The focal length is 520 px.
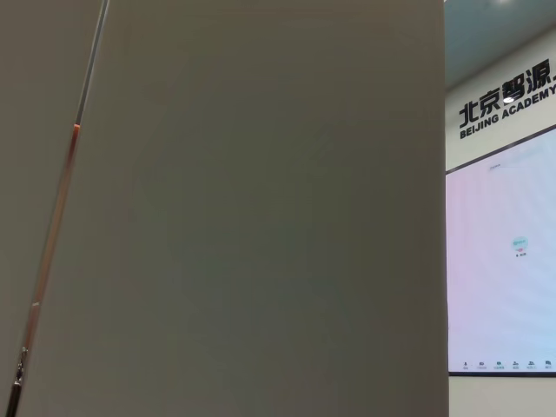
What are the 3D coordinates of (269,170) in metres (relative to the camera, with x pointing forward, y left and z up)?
(0.496, 0.013, 0.037)

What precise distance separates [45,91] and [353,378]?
0.36m

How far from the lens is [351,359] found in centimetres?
50.4

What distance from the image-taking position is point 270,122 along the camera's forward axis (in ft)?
1.67

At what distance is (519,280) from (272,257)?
16.717ft

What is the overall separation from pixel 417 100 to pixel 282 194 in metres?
0.24

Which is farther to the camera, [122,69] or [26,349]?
[122,69]

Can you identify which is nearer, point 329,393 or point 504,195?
point 329,393

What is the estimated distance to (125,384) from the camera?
391mm

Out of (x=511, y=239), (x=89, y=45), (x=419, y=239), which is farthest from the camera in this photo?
(x=511, y=239)

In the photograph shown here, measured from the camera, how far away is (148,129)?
44.1 cm

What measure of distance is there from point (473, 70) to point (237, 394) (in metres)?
6.47

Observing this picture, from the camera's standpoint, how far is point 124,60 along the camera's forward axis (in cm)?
44.4

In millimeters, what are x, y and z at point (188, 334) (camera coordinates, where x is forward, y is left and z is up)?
(423, 77, -100)

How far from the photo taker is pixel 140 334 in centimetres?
40.4

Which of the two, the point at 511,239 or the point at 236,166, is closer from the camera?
the point at 236,166

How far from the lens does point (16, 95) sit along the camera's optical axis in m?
0.40

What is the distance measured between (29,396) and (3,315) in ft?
0.19

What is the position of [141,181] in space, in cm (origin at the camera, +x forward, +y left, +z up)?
(42.9, 11.6, 2.3)

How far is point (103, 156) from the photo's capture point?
418 millimetres

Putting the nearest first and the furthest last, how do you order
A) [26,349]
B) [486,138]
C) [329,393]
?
1. [26,349]
2. [329,393]
3. [486,138]

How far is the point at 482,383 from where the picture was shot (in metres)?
5.35

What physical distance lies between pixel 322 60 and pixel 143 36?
192mm
